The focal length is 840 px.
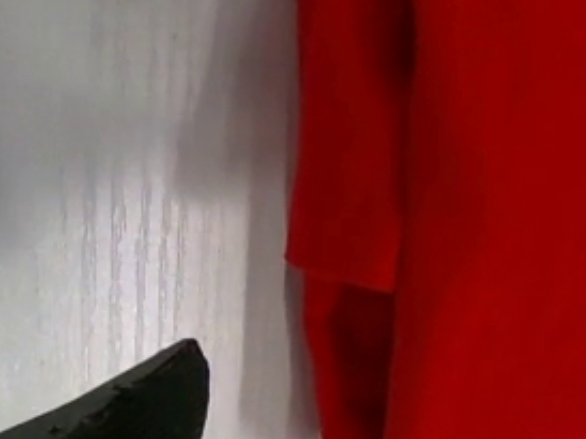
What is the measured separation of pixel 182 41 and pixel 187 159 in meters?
0.026

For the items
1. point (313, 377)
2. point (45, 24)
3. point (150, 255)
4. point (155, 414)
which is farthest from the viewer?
point (313, 377)

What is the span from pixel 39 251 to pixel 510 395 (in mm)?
114

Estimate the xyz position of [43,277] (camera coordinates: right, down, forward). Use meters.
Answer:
(-0.051, 0.012, 0.186)

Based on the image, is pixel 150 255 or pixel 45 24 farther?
pixel 150 255

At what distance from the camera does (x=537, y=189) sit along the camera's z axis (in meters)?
0.192

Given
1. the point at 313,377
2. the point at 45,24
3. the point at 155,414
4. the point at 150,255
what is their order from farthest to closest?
the point at 313,377
the point at 150,255
the point at 45,24
the point at 155,414

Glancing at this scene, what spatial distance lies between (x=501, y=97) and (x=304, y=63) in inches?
1.71

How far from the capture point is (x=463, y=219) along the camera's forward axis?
0.592ft

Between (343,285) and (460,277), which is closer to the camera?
(460,277)

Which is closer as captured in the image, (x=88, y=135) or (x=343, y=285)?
(x=88, y=135)

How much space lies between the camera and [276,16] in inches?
7.81

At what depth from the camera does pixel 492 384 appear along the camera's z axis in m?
0.200

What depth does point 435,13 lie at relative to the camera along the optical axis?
172 millimetres

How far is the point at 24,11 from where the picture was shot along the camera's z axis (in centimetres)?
17.1

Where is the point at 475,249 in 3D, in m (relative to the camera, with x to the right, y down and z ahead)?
(0.040, 0.006, 0.183)

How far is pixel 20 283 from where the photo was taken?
0.184 m

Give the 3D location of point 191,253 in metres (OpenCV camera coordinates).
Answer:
(-0.023, 0.008, 0.202)

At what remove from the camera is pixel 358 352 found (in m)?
0.211

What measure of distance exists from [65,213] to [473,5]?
0.096 meters

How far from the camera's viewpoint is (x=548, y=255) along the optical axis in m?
0.199

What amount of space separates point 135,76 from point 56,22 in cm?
1.9

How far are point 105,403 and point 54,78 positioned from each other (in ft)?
0.271
